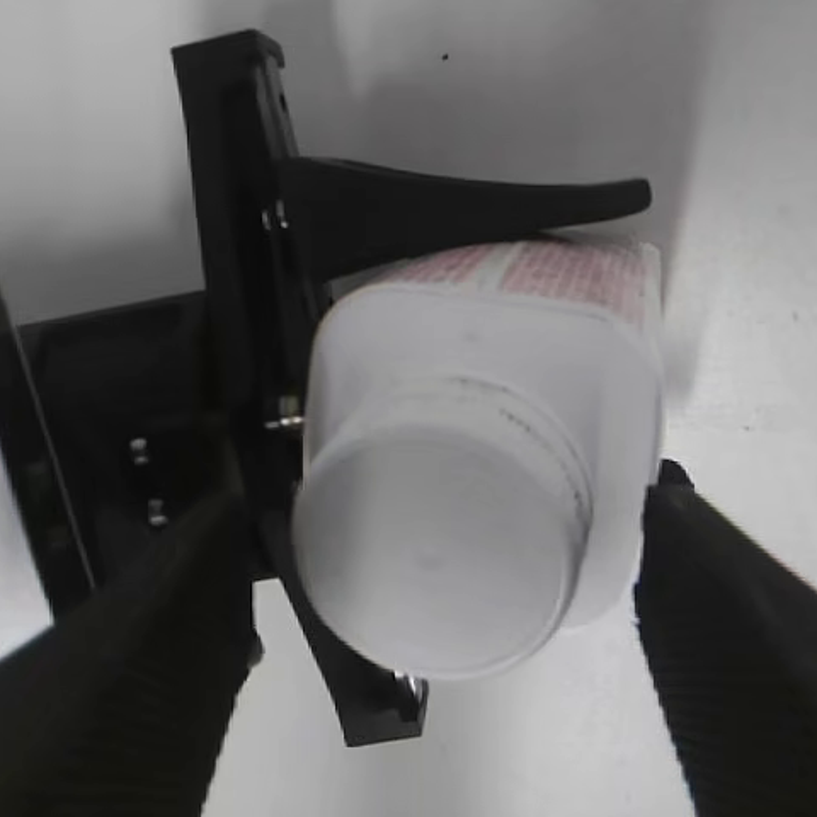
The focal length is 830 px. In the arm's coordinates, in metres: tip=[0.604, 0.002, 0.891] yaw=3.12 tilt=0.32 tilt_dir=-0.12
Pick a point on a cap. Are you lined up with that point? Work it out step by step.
Cap: at (443, 545)
Where the gripper would land: (446, 551)
Error right in the image ≈ 0.004 m
Error up in the image ≈ 0.010 m
Image right, in the arm's axes = (cos(yaw), sin(yaw)) = (cos(3.12), sin(3.12)) = (-1.000, 0.022)
Image up, in the arm's axes = (-sin(yaw), cos(yaw)) = (-0.022, -1.000)
Move = error right * image right + error up * image up = 0.004 * (-1.000, 0.022) + 0.010 * (-0.022, -1.000) = (-0.004, -0.010) m
Goal = tip + move = (0.604, 0.002) + (-0.004, -0.010) = (0.600, -0.008) m
Distance to move = sqrt((-0.004)^2 + (-0.010)^2) = 0.011 m
Lined up (within 0.02 m)? 0.011 < 0.02, so yes
